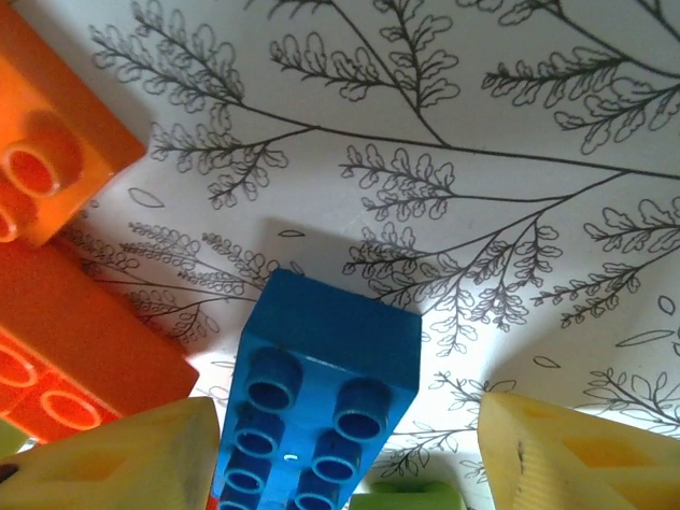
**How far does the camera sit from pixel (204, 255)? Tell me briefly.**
That's 0.087 m.

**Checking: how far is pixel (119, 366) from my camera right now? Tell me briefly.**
The camera is 0.086 m from pixel (119, 366).

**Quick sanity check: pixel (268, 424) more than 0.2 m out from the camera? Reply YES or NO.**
NO

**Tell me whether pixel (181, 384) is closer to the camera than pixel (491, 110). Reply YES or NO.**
NO

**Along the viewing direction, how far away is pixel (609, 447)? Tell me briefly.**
About 0.070 m from the camera.

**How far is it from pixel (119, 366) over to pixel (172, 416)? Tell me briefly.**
It comes to 0.017 m.

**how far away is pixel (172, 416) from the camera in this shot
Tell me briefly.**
About 0.080 m.

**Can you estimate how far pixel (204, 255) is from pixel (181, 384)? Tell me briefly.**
Roughly 0.031 m.

